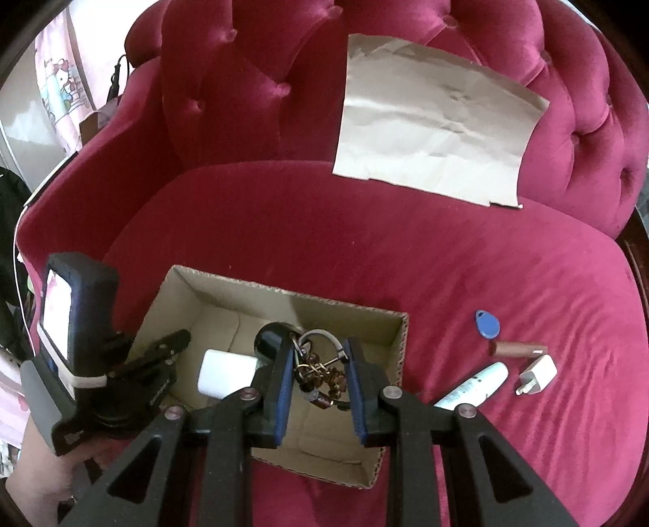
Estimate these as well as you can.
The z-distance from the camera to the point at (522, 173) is 11.5 in.
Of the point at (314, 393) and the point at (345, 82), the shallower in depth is the point at (314, 393).
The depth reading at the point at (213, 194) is 14.8 in.
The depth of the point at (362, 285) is 10.1 in.
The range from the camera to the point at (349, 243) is 11.2 in.
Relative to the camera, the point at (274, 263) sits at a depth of 11.1 in.
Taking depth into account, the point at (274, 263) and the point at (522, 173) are 17.0 in apart.
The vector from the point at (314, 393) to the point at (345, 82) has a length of 15.6 in.
